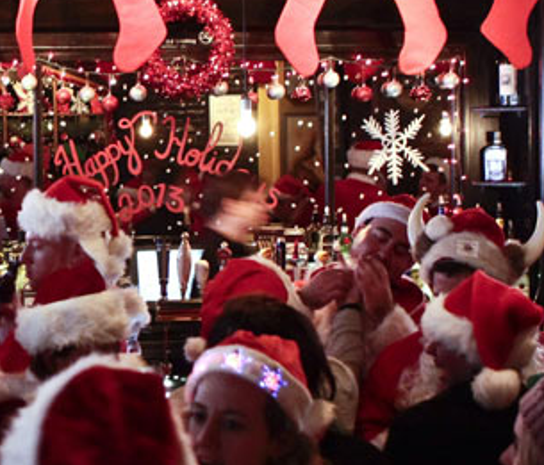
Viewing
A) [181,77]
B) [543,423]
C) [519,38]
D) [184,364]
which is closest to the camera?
[543,423]

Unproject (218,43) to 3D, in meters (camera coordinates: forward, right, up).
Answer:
(7.79, -0.33, 1.16)

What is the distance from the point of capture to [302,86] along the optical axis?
8.15 metres

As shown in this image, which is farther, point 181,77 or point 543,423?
point 181,77

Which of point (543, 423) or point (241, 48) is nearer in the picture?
point (543, 423)

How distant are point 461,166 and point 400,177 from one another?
15.5 inches

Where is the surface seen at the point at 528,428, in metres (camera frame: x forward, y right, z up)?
(1.87, 0.38, -0.29)

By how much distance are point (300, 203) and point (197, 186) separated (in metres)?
0.73

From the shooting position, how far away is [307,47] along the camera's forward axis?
651 centimetres

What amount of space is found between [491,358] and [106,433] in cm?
179

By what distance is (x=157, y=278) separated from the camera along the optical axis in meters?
6.31

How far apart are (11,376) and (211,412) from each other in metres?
1.20

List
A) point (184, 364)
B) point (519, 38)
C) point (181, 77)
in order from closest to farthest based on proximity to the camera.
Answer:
point (184, 364), point (519, 38), point (181, 77)

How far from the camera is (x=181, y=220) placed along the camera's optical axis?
8181 mm

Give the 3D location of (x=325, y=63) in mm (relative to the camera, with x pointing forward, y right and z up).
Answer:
(8075, 334, 1067)

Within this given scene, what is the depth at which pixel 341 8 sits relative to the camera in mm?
8095

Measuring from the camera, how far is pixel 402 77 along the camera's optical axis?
27.3 feet

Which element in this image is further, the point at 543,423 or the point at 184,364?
the point at 184,364

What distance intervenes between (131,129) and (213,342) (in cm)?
540

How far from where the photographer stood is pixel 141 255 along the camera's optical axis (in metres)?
6.35

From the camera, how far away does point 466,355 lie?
3104 millimetres

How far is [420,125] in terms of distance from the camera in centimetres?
831

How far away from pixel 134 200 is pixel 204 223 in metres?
0.65
